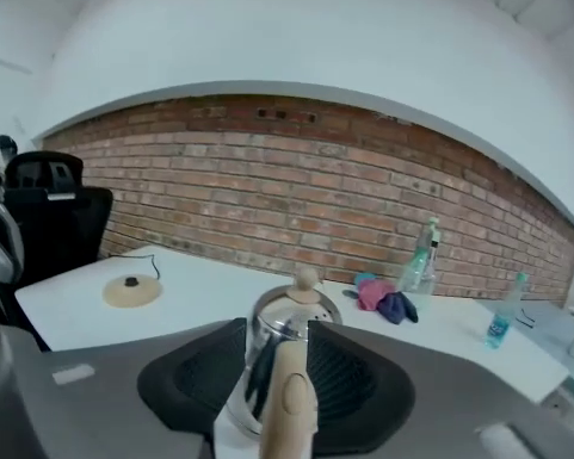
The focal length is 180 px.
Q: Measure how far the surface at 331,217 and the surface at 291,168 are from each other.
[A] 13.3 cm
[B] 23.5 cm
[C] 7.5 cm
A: B
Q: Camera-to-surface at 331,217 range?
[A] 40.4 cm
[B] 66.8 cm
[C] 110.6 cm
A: B
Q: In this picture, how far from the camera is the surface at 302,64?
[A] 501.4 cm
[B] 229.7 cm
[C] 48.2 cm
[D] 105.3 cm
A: C
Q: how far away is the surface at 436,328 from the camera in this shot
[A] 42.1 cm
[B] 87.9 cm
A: A
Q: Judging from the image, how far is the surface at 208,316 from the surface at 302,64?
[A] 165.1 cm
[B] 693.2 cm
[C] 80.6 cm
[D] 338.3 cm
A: C
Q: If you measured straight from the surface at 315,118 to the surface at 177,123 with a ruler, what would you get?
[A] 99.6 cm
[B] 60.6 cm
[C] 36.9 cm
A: B
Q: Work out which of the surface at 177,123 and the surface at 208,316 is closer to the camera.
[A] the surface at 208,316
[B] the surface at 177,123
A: A
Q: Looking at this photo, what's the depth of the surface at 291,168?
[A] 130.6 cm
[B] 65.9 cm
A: B
